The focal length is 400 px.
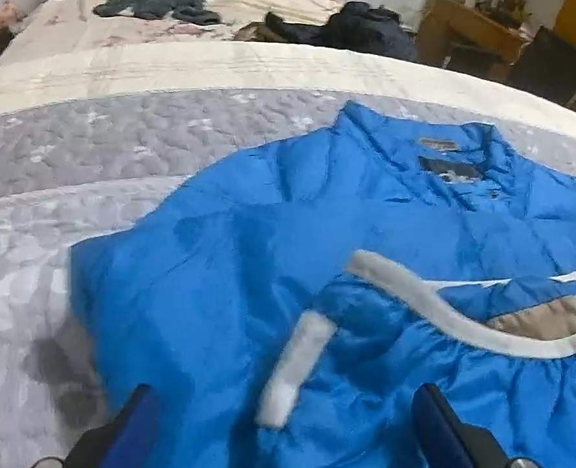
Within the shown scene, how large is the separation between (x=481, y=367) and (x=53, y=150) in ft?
1.037

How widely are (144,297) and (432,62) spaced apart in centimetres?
281.1

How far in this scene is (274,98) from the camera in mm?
371

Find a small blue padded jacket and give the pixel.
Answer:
[415, 279]

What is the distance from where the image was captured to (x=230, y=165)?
0.811 ft

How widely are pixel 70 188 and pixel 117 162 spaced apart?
0.133ft

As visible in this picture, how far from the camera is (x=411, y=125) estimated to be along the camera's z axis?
1.147 ft

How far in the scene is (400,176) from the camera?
0.283 meters

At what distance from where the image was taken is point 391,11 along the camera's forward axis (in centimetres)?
73.5

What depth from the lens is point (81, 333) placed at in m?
0.170

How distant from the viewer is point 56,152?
271 mm

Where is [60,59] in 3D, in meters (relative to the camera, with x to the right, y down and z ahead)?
(-0.296, -0.243, 0.430)

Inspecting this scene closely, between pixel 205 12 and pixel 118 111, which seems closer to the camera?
pixel 118 111

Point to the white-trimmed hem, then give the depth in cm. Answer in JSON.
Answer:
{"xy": [531, 347], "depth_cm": 13.1}

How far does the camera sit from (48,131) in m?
0.292

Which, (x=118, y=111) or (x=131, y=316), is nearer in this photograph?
(x=131, y=316)

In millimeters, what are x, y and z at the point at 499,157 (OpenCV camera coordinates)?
(197, -78, 334)

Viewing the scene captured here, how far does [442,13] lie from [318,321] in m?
2.959

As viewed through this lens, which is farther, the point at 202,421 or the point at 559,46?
the point at 559,46
